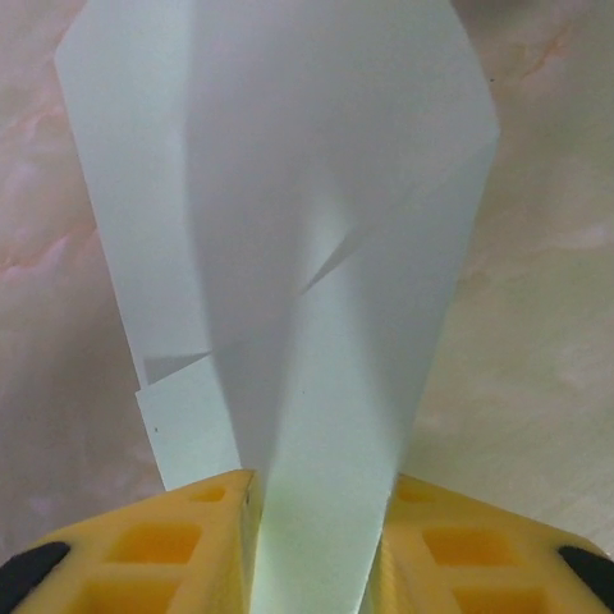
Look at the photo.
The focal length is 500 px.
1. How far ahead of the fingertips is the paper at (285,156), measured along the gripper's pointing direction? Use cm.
5.4
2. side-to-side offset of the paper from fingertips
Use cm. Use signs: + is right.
-0.7
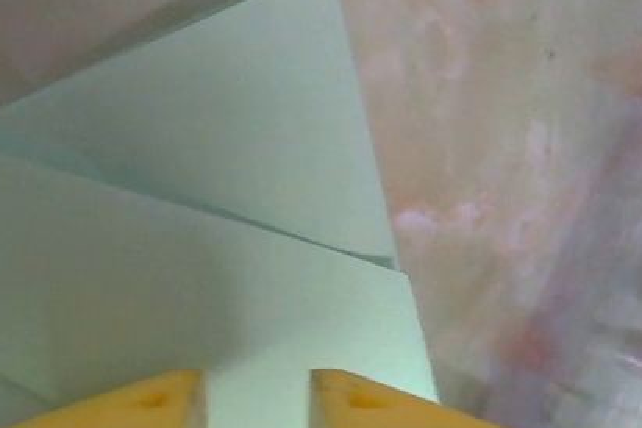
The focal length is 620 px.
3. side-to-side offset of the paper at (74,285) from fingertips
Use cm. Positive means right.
-2.4
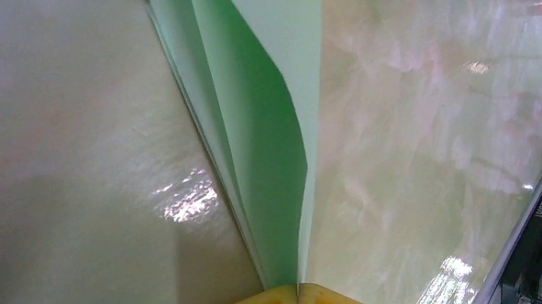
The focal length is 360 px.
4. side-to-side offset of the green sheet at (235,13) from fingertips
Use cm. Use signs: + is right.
-1.2
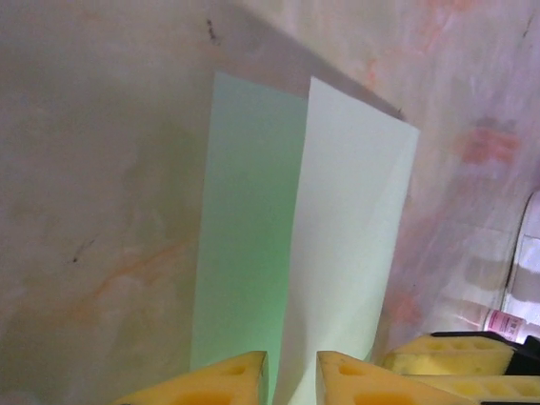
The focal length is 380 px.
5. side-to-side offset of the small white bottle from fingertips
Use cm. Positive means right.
12.9
